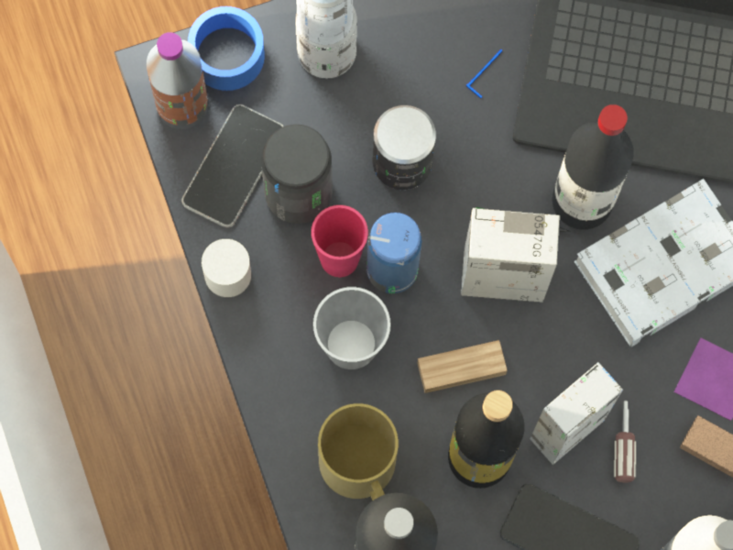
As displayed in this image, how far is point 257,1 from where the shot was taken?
11.506 ft

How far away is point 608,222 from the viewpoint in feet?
8.474

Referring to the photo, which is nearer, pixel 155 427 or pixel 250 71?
pixel 250 71

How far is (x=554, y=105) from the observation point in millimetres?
2610

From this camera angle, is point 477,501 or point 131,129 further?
point 131,129

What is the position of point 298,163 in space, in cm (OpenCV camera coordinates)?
(-8.0, -13.0, 244.4)

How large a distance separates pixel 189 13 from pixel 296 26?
3.258 feet

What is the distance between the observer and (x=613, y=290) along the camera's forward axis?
8.280 feet

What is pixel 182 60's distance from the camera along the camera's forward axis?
244.7cm

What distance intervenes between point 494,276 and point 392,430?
0.728 ft

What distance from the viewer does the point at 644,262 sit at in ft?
8.312

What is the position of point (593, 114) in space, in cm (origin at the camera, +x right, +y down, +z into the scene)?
(28.3, -20.1, 260.8)

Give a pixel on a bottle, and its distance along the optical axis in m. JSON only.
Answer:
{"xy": [177, 82], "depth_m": 2.464}

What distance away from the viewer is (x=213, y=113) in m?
2.615

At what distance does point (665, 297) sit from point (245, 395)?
521mm

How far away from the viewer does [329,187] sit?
2.517 m

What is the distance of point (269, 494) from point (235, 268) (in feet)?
0.895

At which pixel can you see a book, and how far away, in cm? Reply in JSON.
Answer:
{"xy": [662, 263], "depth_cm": 253.4}

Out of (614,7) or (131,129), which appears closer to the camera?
(614,7)
